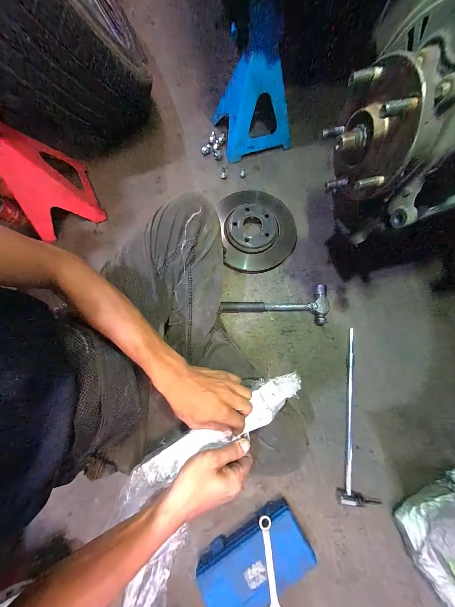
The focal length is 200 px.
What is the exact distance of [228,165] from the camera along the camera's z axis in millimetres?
754

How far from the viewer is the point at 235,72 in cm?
63.1

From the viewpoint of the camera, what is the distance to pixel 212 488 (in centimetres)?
26.8

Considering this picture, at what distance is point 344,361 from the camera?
601mm

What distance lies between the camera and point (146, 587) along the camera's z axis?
45.9 cm

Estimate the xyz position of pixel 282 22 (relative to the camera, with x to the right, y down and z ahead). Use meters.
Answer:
(0.133, -0.680, 0.486)

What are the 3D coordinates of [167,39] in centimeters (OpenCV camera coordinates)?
(-20.1, -87.5, 66.5)

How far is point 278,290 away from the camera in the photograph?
2.120 feet

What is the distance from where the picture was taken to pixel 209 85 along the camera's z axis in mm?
758

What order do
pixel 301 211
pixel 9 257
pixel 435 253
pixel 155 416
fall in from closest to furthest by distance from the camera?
pixel 9 257, pixel 155 416, pixel 435 253, pixel 301 211

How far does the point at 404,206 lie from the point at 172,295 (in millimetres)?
423

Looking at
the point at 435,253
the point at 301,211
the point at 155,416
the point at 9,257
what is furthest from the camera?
the point at 301,211

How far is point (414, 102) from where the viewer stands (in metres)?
0.192

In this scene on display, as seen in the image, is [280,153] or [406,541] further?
[280,153]

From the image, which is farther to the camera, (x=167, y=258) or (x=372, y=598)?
(x=372, y=598)

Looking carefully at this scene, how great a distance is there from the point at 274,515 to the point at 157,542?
394 millimetres

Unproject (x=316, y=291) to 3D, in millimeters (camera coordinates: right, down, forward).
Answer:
(275, -38, 620)

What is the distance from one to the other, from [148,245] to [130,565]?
1.528 feet

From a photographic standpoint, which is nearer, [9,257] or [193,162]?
[9,257]

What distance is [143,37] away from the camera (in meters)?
0.709

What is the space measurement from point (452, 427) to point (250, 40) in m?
1.170

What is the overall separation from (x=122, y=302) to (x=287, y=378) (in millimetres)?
303

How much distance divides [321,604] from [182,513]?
1.900ft
